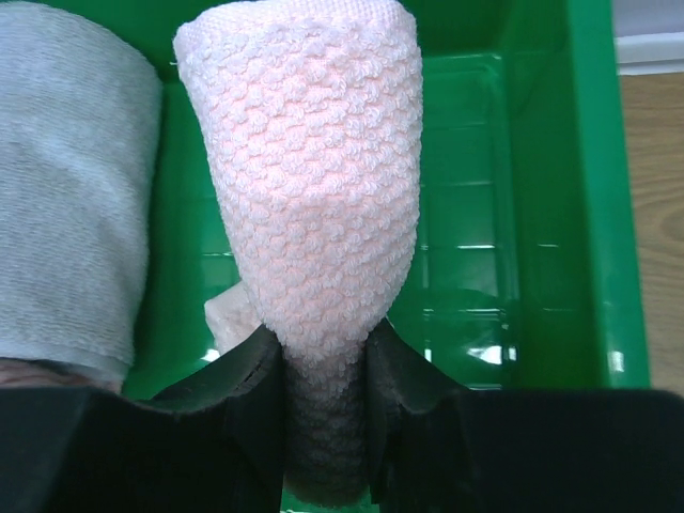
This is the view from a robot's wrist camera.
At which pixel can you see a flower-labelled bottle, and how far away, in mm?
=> Not in the image.
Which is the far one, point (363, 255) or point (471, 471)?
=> point (363, 255)
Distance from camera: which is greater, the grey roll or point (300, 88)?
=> grey roll
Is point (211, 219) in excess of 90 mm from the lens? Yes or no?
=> Yes.
